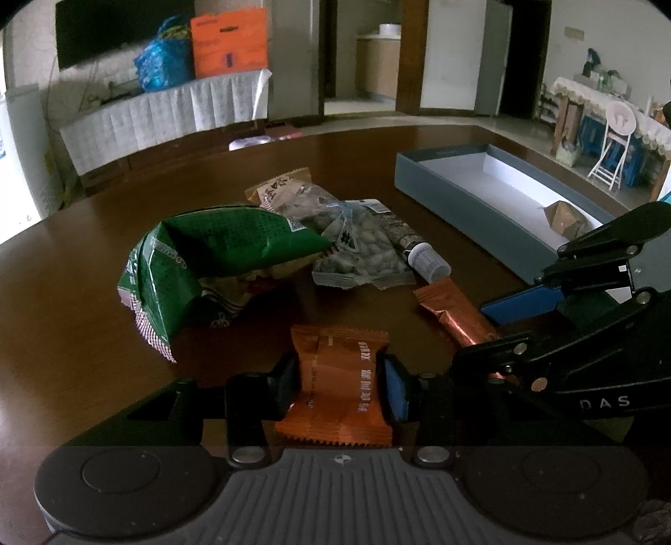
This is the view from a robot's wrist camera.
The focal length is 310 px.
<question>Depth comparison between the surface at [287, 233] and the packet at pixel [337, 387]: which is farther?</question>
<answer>The surface at [287, 233].</answer>
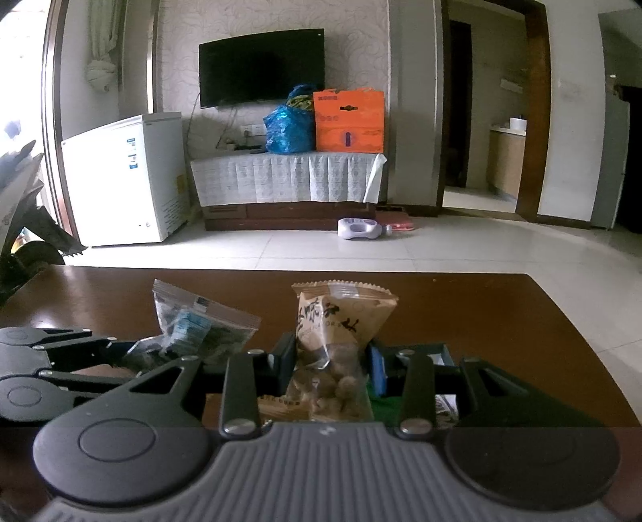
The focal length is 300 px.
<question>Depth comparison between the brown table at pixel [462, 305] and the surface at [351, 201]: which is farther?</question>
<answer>The surface at [351, 201].</answer>
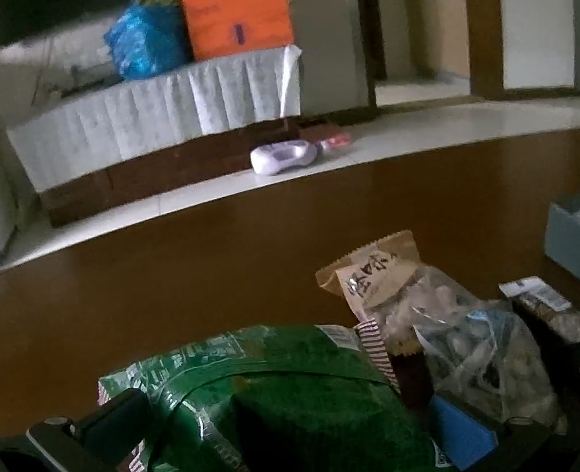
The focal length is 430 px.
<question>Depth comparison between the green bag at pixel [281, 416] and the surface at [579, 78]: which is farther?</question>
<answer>The surface at [579, 78].</answer>
